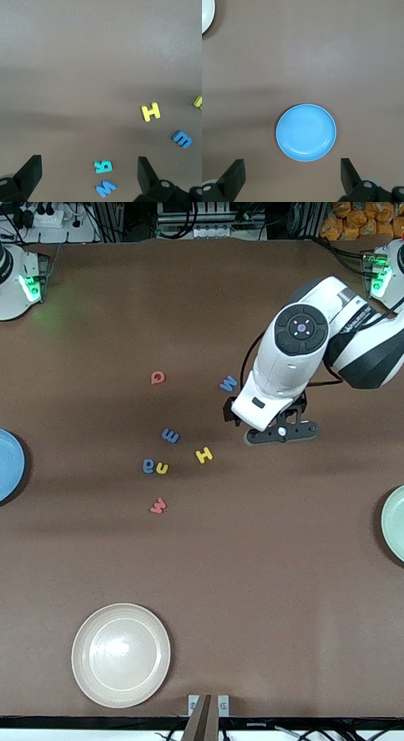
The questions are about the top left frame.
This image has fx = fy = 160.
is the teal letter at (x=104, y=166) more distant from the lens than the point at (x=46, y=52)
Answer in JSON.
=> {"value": true}
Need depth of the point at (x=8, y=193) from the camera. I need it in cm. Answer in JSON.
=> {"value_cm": 9.2}
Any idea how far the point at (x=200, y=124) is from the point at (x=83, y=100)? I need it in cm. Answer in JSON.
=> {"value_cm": 23.9}
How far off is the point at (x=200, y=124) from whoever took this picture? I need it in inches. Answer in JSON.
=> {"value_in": 12.9}
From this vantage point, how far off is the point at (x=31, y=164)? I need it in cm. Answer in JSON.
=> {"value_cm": 13.0}
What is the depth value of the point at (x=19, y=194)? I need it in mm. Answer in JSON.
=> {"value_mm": 86}
